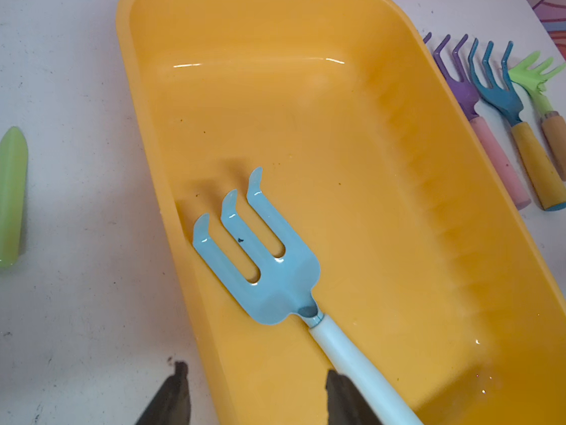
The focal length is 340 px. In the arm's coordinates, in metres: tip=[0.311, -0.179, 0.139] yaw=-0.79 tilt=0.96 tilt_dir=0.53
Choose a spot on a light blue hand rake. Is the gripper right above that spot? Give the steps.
Light blue hand rake: pixel (278, 295)
Where the gripper would land: (185, 385)
Gap right in the picture: about 0.058 m
Gap up in the picture: about 0.053 m
Picture right, in the arm's axes = (cos(yaw), sin(yaw)) = (cos(-0.79), sin(-0.79)) = (0.704, -0.710)
Picture up, in the arm's axes = (-sin(yaw), cos(yaw)) = (0.710, 0.704)
Move = gap right * picture right + gap up * picture up = 0.058 * (0.704, -0.710) + 0.053 * (0.710, 0.704) = (0.078, -0.004) m
Target = tip + move = (0.311, -0.179) + (0.078, -0.004) = (0.389, -0.183) m
Length of the move = sqrt(0.078^2 + (-0.004)^2) = 0.078 m
Lined up (within 0.02 m)? 0.078 >= 0.02, so no
